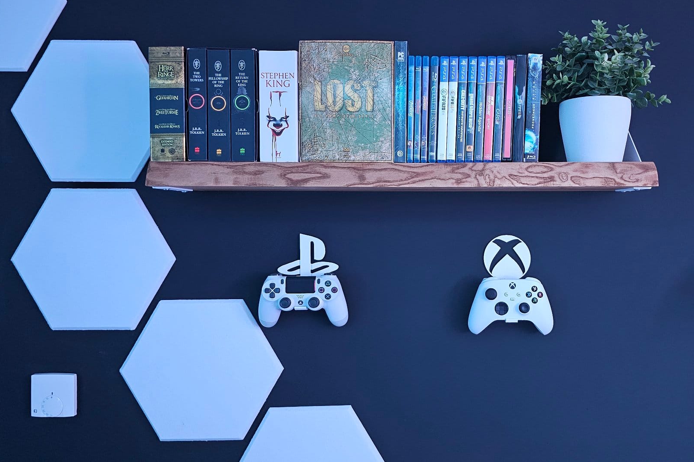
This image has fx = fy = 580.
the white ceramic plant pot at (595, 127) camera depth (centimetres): 93.5
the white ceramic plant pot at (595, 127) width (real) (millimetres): 118
